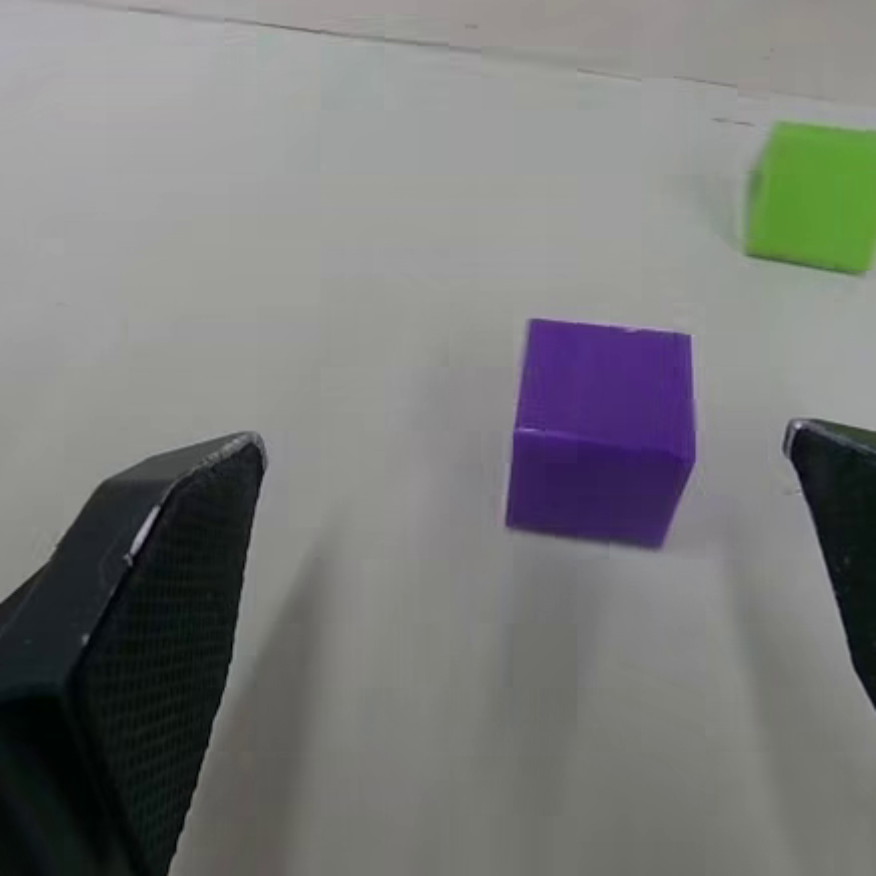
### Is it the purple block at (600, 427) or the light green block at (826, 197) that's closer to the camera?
That would be the purple block.

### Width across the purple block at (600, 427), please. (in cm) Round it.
I'd say 3 cm.

